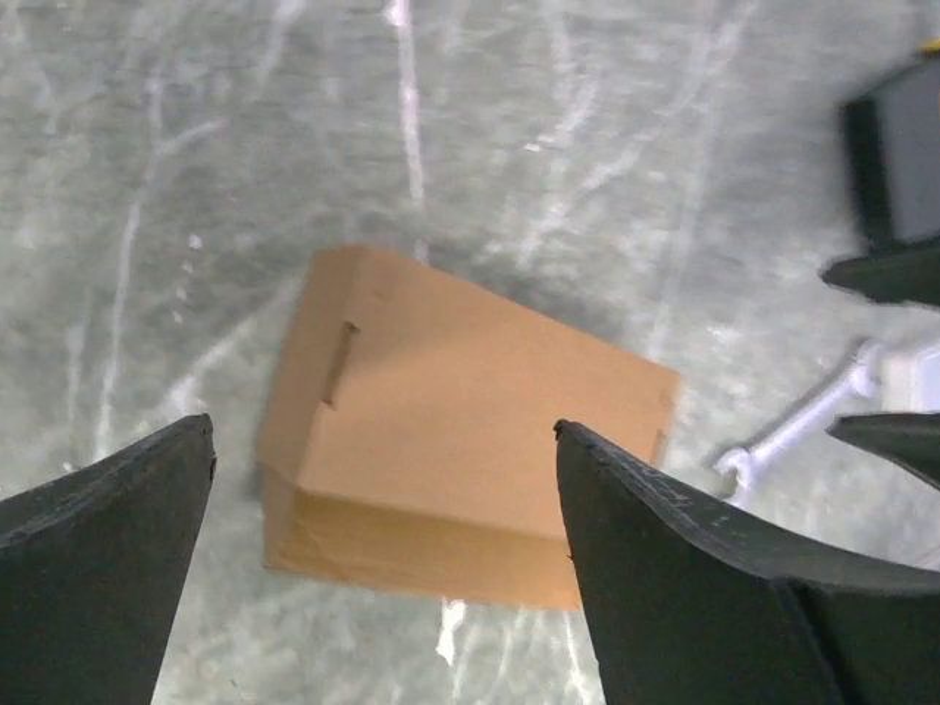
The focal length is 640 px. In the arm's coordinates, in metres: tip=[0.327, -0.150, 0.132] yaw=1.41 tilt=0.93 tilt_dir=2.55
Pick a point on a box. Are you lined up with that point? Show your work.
Box: at (429, 382)
Spot straight below the gripper: (241, 378)
Offset right in the picture ≈ 0.058 m
Offset up in the picture ≈ 0.001 m
Picture right, in the arm's axes = (cos(yaw), sin(yaw)) = (cos(1.41), sin(1.41)) = (0.160, 0.987)
Picture up, in the arm's axes = (-sin(yaw), cos(yaw)) = (-0.987, 0.160)
Move = offset right × picture right + offset up × picture up = 0.058 × (0.160, 0.987) + 0.001 × (-0.987, 0.160) = (0.008, 0.057) m
Target = tip + move = (0.327, -0.150) + (0.008, 0.057) = (0.335, -0.093) m
Distance to move = √(0.008² + 0.057²) = 0.058 m
Lined up (within 0.02 m)? 0.058 ≥ 0.02, so no
